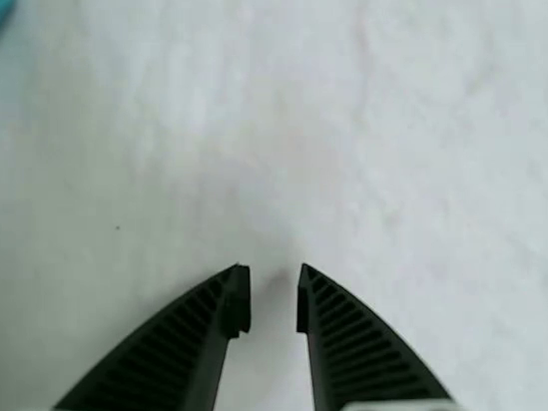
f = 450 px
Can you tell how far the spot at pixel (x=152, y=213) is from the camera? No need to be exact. 13 cm
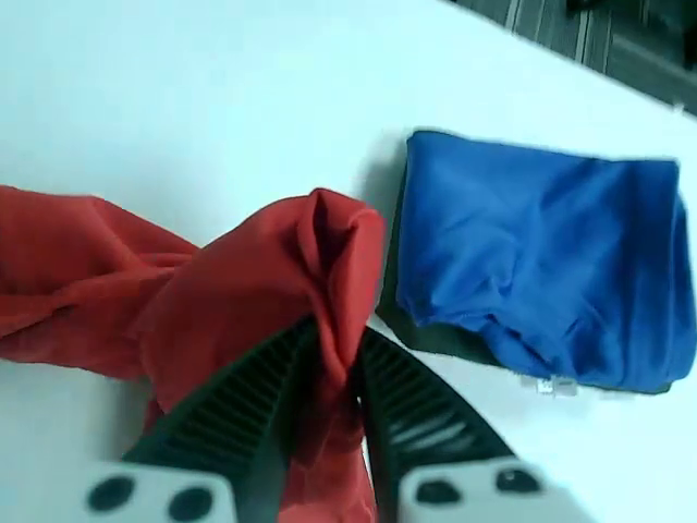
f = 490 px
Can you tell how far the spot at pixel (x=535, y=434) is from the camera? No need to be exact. 30 cm
